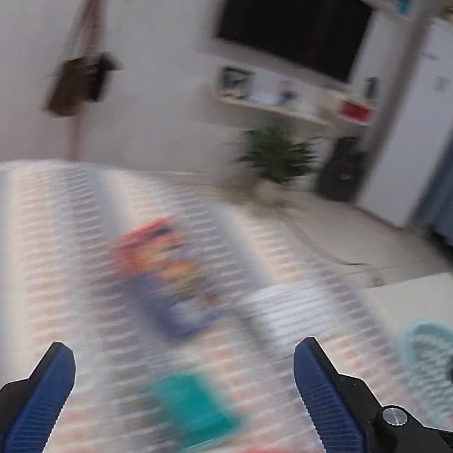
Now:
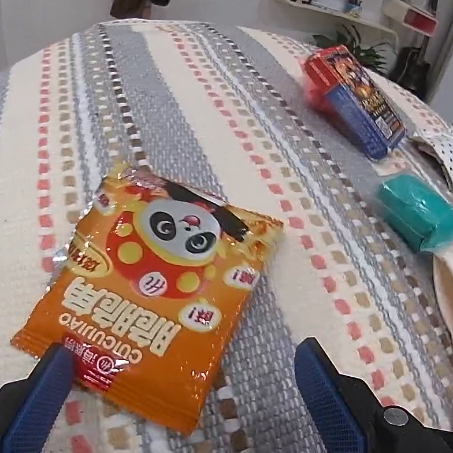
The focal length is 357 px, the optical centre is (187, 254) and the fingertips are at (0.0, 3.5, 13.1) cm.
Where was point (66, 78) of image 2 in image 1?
out of view
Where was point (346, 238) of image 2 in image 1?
[117, 431]
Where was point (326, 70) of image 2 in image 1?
[133, 258]
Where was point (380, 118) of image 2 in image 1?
[194, 297]
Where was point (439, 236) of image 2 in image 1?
[195, 438]
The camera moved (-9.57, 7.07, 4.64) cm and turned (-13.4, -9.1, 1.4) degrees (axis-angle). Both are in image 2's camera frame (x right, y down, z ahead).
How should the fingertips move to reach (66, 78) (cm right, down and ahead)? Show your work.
In image 1: out of view, so can't triangulate
Depth by eye ≈ 23.6 cm
Right of the camera ≈ -9.1 cm
Down from the camera ≈ -13.4 cm
Offset = (right, down, depth) − fingertips = (-9.1, -13.4, 23.6) − (0.0, 3.5, 13.1) = (-9.1, -16.9, 10.5) cm
If I closed now, would that point be between the fingertips? no
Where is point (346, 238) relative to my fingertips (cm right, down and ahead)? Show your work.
In image 1: (117, 431)
Lens distortion: too large to triangulate
Depth by eye ≈ 17.6 cm
Right of the camera ≈ 8.5 cm
Down from the camera ≈ -0.8 cm
Offset = (right, down, depth) − fingertips = (8.5, -0.8, 17.6) − (0.0, 3.5, 13.1) = (8.5, -4.3, 4.5) cm
If I closed now, would that point be between the fingertips? no
